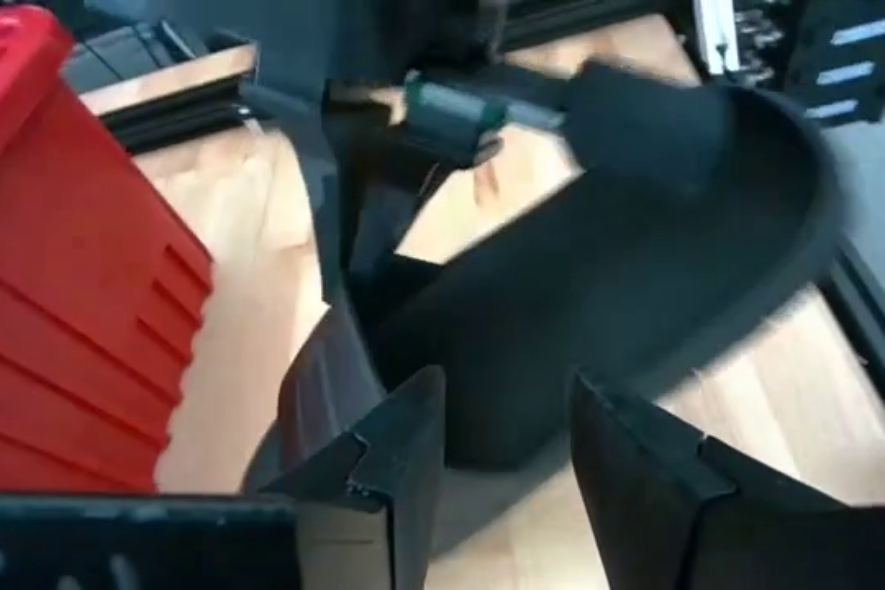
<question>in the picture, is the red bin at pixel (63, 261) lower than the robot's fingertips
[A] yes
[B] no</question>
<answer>B</answer>
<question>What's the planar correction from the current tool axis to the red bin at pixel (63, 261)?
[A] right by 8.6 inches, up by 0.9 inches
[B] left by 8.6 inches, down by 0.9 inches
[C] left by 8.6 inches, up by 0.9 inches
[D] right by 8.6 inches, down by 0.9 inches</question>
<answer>B</answer>
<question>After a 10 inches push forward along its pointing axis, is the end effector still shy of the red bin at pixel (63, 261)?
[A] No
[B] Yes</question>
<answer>A</answer>
